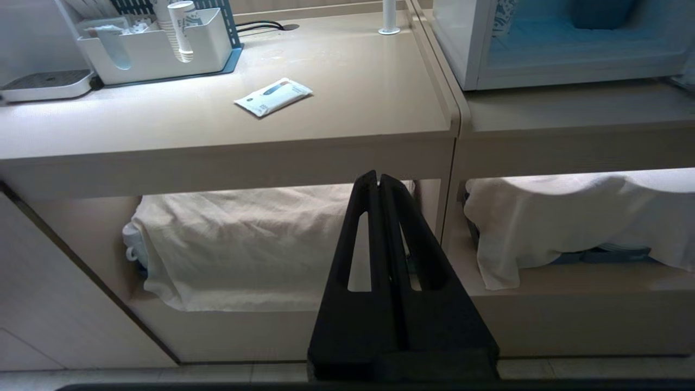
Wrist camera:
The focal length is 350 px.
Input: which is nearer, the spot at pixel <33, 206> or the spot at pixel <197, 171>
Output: spot at pixel <197, 171>
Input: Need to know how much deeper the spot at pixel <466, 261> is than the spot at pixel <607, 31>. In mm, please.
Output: 317
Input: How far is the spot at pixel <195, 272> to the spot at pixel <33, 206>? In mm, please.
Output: 387
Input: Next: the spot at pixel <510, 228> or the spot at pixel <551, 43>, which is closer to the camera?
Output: spot at pixel <551, 43>
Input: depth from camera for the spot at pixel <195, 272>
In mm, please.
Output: 982
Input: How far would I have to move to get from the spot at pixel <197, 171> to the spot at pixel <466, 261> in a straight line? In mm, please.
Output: 730
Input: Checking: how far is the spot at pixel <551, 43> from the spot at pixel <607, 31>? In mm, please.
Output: 117
